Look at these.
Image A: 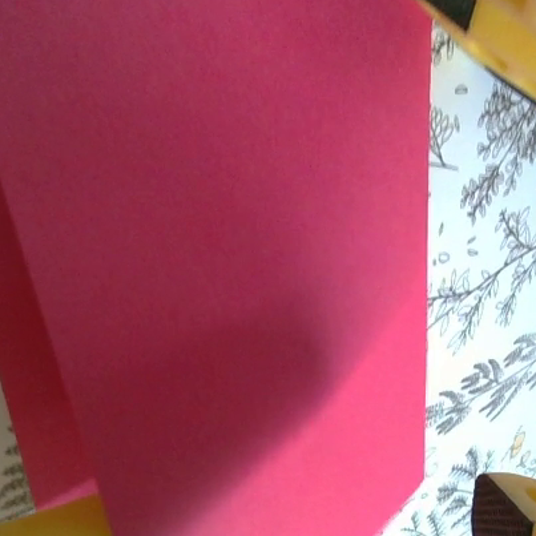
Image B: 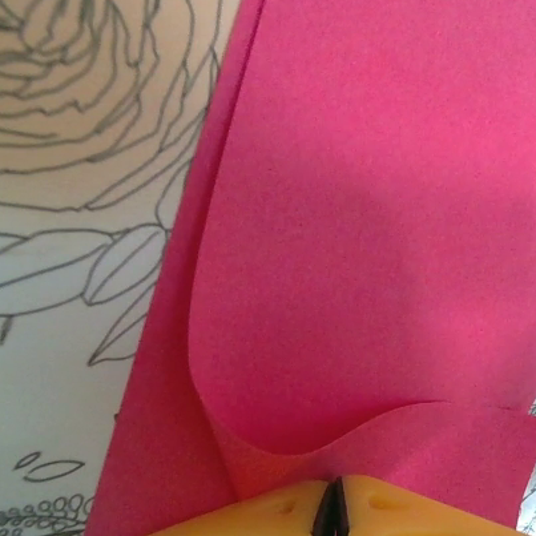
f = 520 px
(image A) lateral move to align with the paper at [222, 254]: Left by 1.9 cm.
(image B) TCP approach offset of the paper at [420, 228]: 0.8 cm.
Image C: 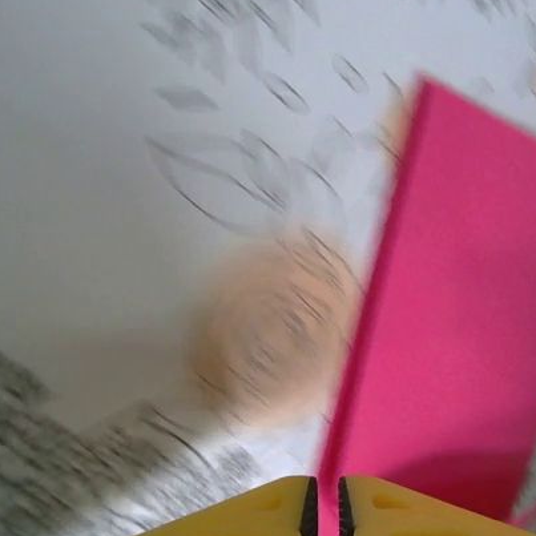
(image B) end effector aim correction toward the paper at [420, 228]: Right by 1.4 cm / up by 4.8 cm.
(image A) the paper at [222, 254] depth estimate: 9.1 cm.
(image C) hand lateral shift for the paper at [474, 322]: Right by 4.1 cm.
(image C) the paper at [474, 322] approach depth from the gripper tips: 5.8 cm.
